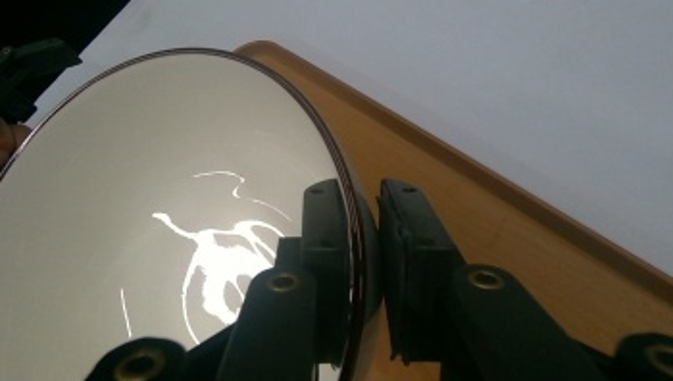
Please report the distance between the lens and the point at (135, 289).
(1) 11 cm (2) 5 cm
1
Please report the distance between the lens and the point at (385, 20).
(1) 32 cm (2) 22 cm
1
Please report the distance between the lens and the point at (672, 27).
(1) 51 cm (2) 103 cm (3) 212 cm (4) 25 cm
4
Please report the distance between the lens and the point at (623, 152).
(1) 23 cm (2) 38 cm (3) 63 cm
1
